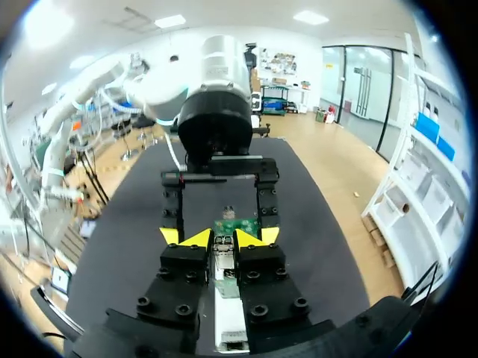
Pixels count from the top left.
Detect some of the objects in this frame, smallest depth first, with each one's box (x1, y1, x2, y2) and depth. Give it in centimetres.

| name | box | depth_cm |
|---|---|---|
| black stool | [111, 119, 139, 161] | 198.2 |
| black stool | [132, 114, 158, 150] | 210.6 |
| white plastic bin | [299, 104, 308, 113] | 384.0 |

